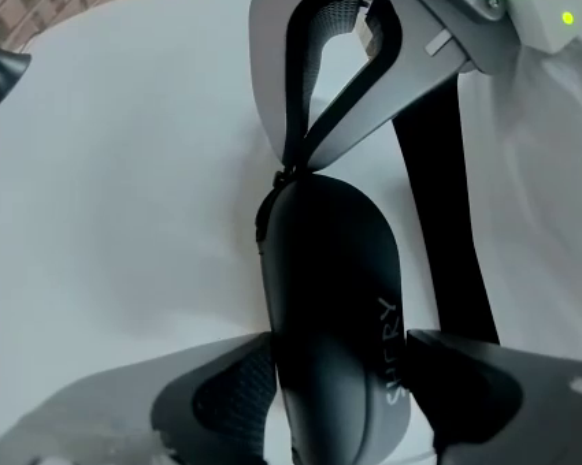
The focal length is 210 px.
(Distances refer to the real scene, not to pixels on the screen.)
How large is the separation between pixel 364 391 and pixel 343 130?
4.89 inches

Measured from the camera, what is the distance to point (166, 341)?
0.11m

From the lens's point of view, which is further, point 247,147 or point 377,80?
point 247,147

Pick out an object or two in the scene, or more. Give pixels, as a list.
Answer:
- glasses case (333, 312)

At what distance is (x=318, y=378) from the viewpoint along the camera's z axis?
85 millimetres

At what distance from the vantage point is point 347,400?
0.262ft

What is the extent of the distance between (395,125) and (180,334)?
0.23 metres

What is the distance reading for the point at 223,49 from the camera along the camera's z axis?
0.16m

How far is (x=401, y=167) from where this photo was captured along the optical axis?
0.503ft

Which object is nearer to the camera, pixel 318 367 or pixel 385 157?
pixel 318 367

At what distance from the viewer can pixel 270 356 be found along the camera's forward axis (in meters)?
0.10

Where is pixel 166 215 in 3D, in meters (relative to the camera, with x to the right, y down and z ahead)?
(-0.078, -0.010, 0.125)

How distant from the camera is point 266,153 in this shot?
14.1cm

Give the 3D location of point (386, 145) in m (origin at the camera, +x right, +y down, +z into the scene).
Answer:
(0.080, -0.076, 0.156)

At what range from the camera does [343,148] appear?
9.6 centimetres

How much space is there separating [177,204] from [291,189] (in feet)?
0.24

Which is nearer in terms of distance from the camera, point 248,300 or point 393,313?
point 393,313

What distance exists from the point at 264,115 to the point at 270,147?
54 mm
